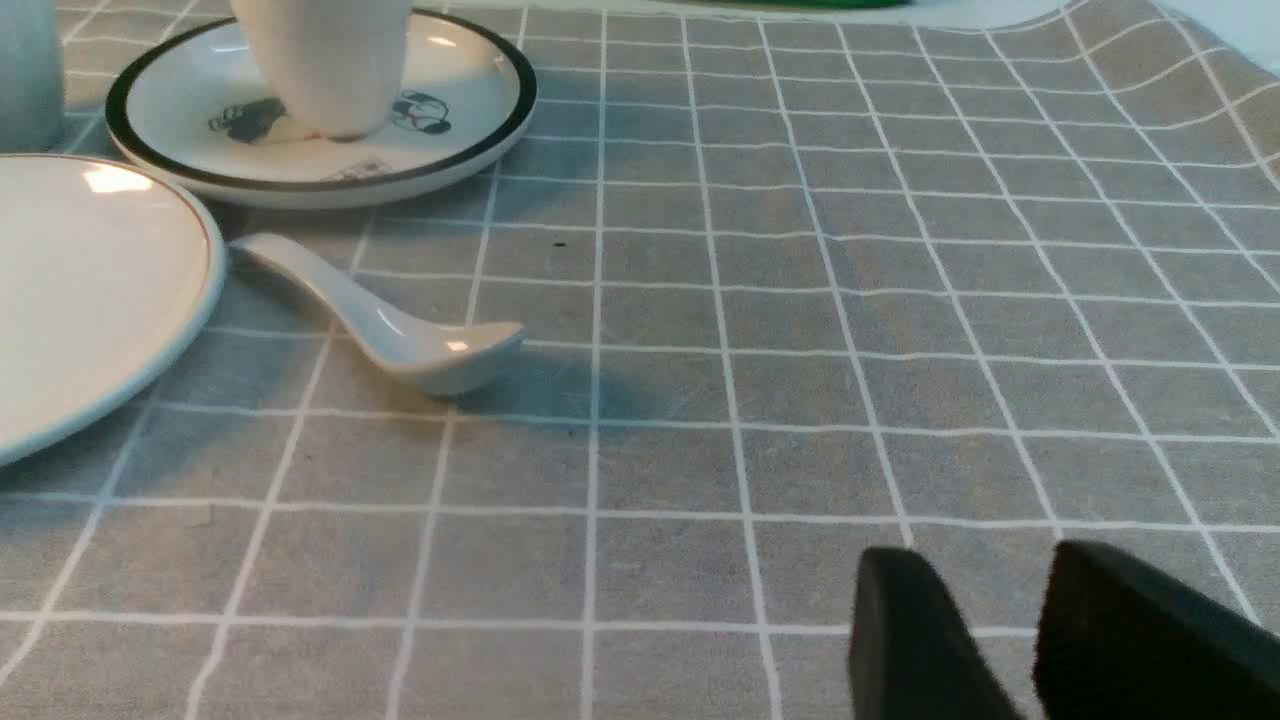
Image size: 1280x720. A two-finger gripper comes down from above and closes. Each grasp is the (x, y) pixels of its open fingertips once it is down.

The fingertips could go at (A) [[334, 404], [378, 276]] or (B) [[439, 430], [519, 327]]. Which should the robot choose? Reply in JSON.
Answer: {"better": "A", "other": "off_balance"}

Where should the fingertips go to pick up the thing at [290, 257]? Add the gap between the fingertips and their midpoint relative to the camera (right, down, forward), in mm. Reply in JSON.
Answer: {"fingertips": [[310, 356], [402, 298]], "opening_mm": 43, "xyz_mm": [-109, -18, 332]}

